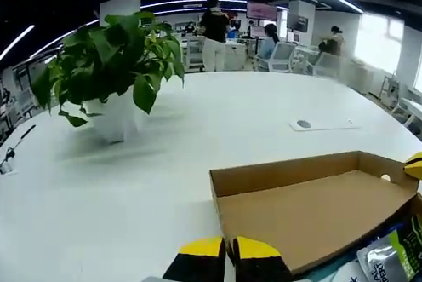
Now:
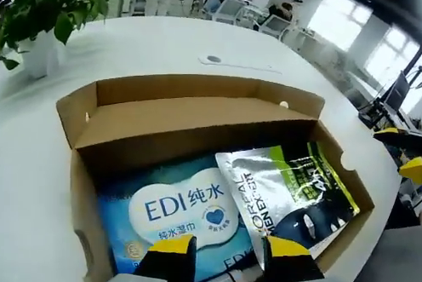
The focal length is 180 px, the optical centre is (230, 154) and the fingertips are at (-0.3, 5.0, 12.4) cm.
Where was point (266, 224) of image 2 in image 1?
out of view
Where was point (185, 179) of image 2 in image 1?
[331, 277]
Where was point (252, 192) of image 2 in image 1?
[382, 279]
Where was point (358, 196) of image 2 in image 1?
out of view
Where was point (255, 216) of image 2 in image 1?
out of view
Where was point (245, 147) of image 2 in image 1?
[373, 238]
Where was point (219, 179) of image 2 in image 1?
[357, 271]
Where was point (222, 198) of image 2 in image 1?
out of view
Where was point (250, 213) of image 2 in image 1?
out of view
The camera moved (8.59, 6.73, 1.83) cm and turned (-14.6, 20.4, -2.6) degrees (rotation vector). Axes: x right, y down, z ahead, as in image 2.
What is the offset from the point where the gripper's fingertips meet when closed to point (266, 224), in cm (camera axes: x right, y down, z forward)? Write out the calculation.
In image 1: out of view, so can't triangulate
Estimated depth ≈ 14.2 cm
Right of the camera ≈ 3.0 cm
Down from the camera ≈ 5.9 cm
Offset = (right, down, depth) - fingertips = (3.0, 5.9, 14.2) - (-0.3, 5.0, 12.4) = (3.3, 0.9, 1.8) cm
Between the fingers? no
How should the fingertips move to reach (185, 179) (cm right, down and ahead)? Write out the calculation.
In image 1: (331, 277)
Lens distortion: too large to triangulate
Estimated depth ≈ 16.8 cm
Right of the camera = (x - centre x) × depth / focal length = (185 - 230) × 16.8 / 180 = -4.2 cm
Down from the camera = (y - centre y) × depth / focal length = (179 - 154) × 16.8 / 180 = 2.3 cm
Offset = (right, down, depth) - fingertips = (-4.2, 2.3, 16.8) - (-0.3, 5.0, 12.4) = (-3.9, -2.7, 4.4) cm
Between the fingers? no
